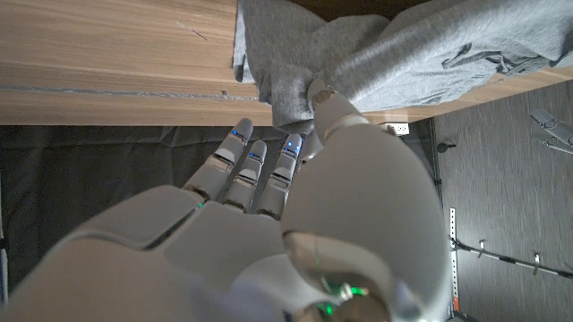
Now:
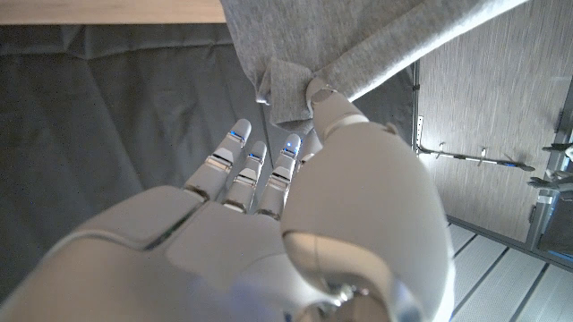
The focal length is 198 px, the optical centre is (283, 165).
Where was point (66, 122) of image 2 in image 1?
[144, 188]
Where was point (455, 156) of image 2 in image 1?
[501, 257]
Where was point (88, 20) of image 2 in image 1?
[180, 124]
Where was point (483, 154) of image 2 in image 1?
[536, 260]
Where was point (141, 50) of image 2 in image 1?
[207, 142]
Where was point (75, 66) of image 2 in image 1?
[163, 151]
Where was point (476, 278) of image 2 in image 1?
out of view
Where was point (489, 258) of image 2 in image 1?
out of view
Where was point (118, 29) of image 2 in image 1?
[196, 129]
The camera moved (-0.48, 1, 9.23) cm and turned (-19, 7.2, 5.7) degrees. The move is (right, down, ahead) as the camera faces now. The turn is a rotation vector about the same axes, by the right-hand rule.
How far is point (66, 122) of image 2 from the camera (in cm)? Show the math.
Same point in image 1: (144, 188)
Lens distortion: small
With the camera's turn undone = (144, 188) rotated by (19, -7.2, -5.7) degrees = (102, 137)
Parallax in x = 102 − 66 = 36 px
Pixels from centre = 102 − 283 = -181 px
Depth = (focal length × move right − pixels from centre × move ahead) / parallax = (198 × (-0.48) − (-181) × 9.23) / 36 = (-95.04 − (-1670.63)) / 36 = 1575.59 / 36 = 43.8 cm
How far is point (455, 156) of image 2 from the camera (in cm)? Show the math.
Same point in image 1: (501, 257)
Lens distortion: small, but non-square pixels can throw off triangulation
Depth ≈ 169.6 cm
